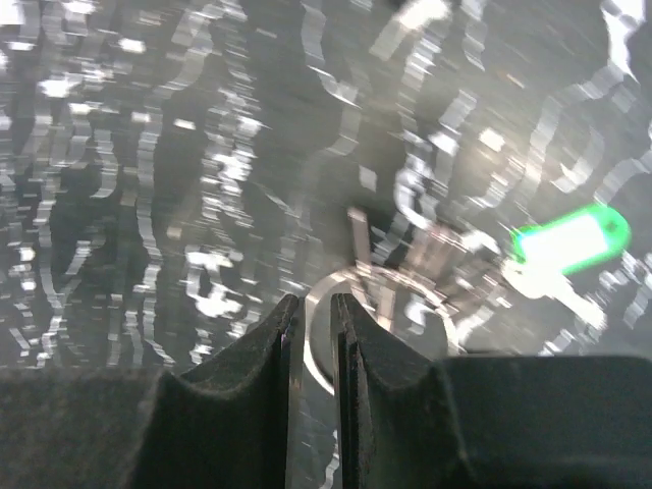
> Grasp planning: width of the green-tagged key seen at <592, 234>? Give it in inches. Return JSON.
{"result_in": 1.1}
